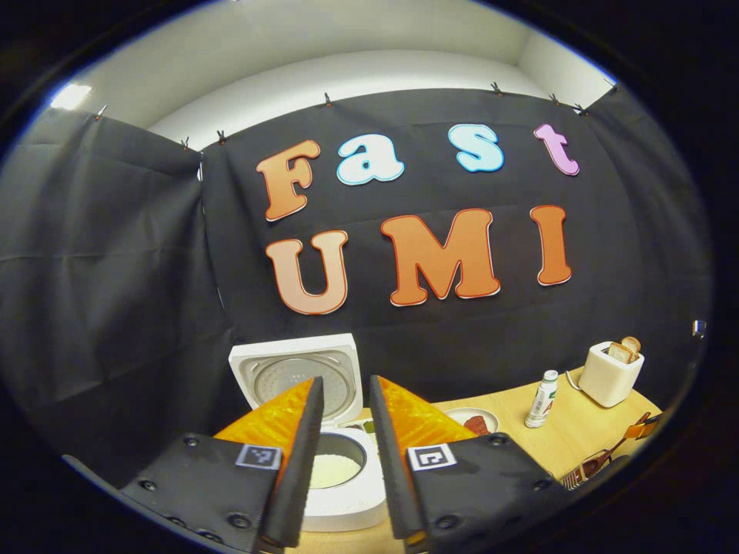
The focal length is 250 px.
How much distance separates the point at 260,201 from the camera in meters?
0.892

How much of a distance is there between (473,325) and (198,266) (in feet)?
3.569

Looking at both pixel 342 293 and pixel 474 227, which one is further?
pixel 342 293

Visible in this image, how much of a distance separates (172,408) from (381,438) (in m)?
0.894

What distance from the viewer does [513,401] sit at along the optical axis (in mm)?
600

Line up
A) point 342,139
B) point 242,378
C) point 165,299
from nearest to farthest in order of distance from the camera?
point 242,378
point 165,299
point 342,139

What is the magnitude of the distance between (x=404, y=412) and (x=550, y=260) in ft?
2.659

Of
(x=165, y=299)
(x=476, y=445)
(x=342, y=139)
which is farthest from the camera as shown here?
(x=342, y=139)

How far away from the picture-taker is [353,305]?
0.825 m

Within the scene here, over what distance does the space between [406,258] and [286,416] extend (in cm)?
70.4

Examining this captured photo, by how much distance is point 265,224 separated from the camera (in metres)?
0.903

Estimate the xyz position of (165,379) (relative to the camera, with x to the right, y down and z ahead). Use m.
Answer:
(-0.661, 0.387, 0.531)

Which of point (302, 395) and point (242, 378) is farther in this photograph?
point (242, 378)

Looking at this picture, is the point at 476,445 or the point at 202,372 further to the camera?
the point at 202,372

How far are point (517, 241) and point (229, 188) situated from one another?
118.3 centimetres

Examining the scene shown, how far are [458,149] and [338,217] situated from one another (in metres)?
0.499

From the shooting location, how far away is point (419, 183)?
73.1cm

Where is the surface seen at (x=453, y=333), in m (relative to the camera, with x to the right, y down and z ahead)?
(0.270, 0.203, 0.739)

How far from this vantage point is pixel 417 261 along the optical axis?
0.752 m

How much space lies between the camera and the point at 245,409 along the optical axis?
2.962 feet

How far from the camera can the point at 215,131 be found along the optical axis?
0.964m

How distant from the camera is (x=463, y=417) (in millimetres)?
578

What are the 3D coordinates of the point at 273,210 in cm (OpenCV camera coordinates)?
(-37.3, -30.2, 88.6)
